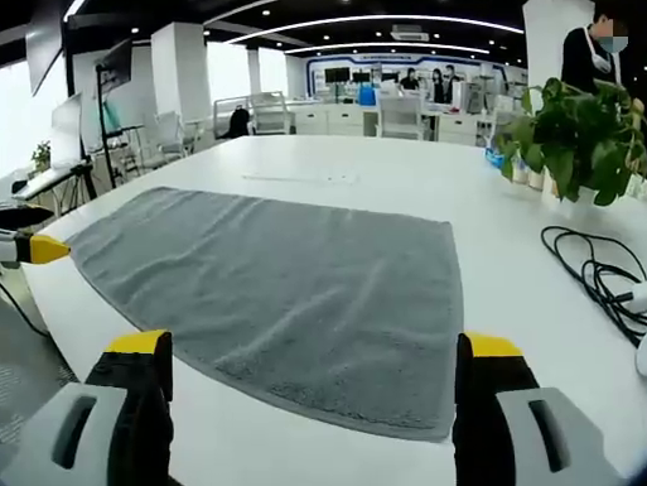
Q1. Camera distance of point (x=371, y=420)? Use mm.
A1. roughly 164 mm

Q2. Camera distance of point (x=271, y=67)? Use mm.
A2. roughly 5546 mm

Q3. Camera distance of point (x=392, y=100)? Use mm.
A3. roughly 2440 mm

